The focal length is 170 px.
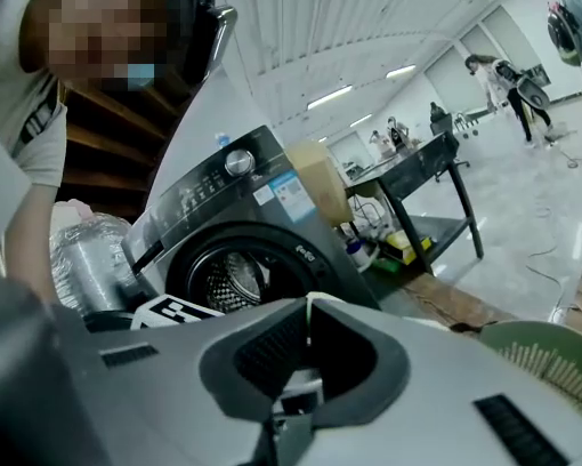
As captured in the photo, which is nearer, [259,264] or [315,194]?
[259,264]

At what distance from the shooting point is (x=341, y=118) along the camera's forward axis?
428.0 centimetres

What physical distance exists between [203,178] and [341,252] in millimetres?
374

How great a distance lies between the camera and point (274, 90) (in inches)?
93.92

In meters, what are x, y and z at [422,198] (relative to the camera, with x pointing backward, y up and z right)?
(-2.079, 0.487, 1.949)

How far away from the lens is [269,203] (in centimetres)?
38.0

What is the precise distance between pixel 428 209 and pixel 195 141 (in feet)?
8.969

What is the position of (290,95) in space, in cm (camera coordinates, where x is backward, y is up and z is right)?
(-269.6, 260.4, -7.9)

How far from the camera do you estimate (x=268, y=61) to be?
1.709 m

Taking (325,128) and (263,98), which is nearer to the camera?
(263,98)

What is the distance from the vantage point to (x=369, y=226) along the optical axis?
4.184ft

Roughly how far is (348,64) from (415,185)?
3.505 metres

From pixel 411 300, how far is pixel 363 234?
691mm

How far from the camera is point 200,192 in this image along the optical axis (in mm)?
382

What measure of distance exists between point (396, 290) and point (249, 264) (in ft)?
2.502

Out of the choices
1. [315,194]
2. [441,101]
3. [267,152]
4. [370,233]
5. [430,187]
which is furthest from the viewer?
[441,101]

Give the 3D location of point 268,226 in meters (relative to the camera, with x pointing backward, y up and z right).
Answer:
(-0.395, 0.014, -0.051)

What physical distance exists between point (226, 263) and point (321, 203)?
0.631m

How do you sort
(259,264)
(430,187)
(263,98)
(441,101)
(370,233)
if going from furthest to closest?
(441,101) → (263,98) → (430,187) → (370,233) → (259,264)

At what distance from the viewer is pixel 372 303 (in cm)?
43.0

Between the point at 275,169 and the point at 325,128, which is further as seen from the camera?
the point at 325,128

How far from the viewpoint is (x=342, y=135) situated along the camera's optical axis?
4401mm

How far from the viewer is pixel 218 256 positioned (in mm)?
422
